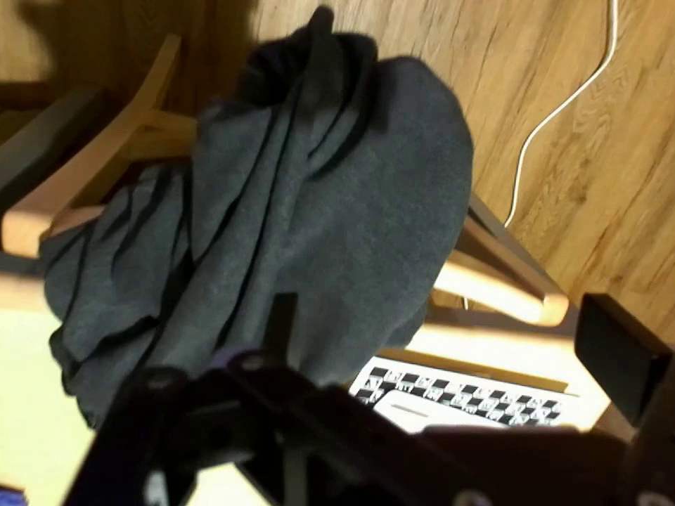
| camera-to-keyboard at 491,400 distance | 0.632 m. |
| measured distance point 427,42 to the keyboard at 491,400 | 0.900 m. |
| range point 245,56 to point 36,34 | 0.426 m. |
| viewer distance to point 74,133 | 0.953 m. |
